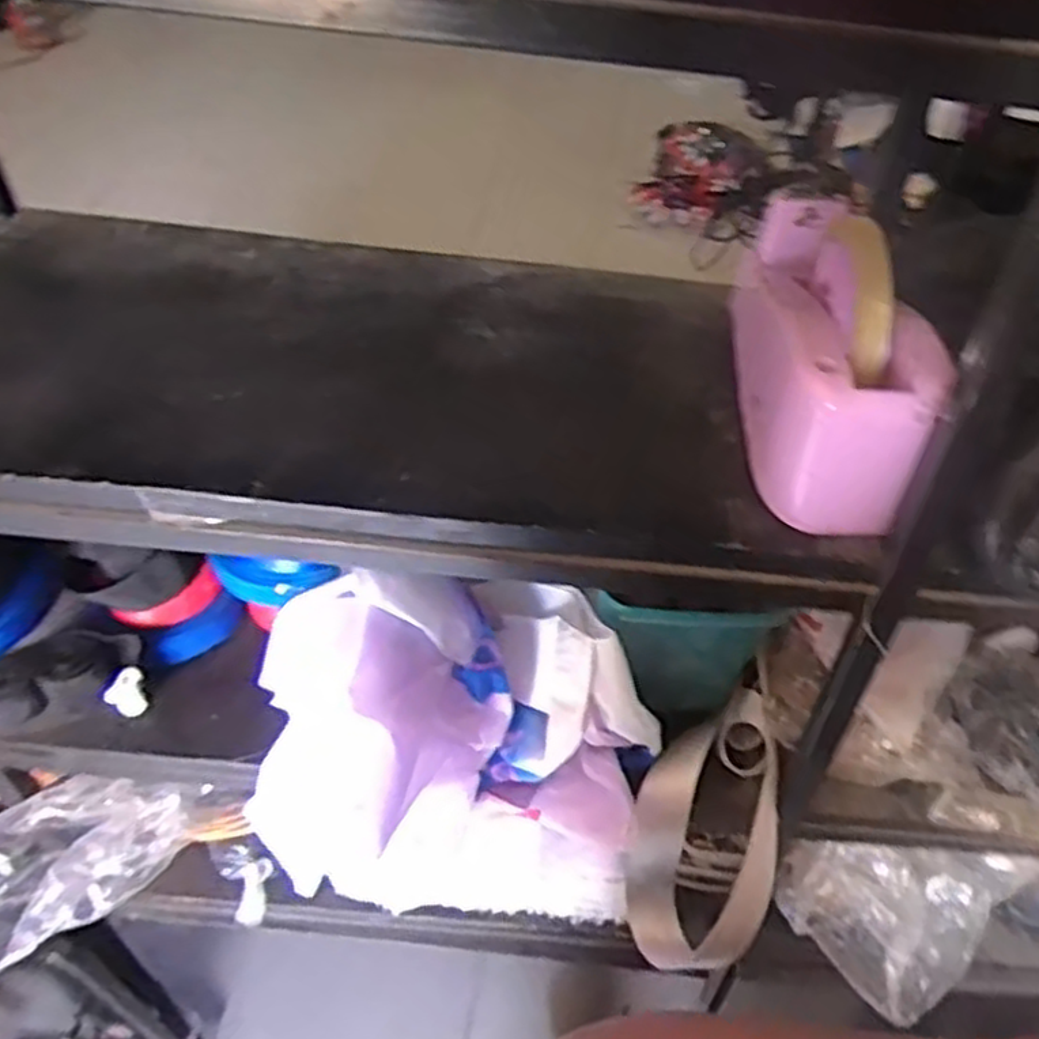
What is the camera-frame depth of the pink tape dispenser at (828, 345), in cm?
47.7
